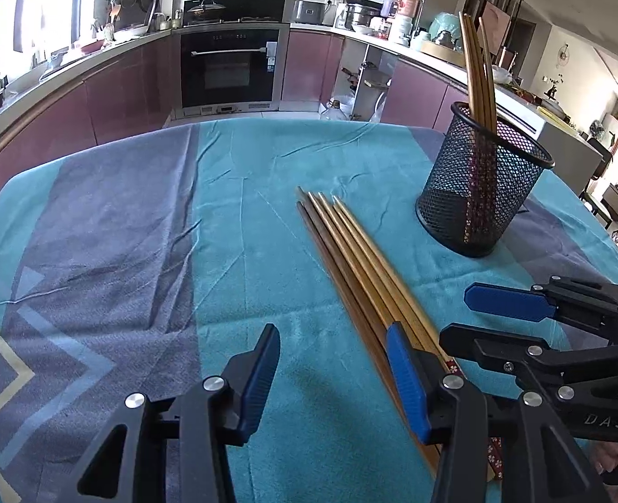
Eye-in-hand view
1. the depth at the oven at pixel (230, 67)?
Around 176 centimeters.
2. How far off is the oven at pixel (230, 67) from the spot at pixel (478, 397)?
Around 234 centimeters.
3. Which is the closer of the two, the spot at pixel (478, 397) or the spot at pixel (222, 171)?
The spot at pixel (478, 397).
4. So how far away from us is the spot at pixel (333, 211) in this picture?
Around 19 centimeters.
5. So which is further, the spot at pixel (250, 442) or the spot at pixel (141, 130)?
The spot at pixel (141, 130).
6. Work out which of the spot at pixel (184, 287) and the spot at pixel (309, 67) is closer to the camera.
The spot at pixel (184, 287).
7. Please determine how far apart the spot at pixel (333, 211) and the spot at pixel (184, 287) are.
Around 11 centimeters.
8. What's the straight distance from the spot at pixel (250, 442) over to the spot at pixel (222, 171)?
Around 19 centimeters.
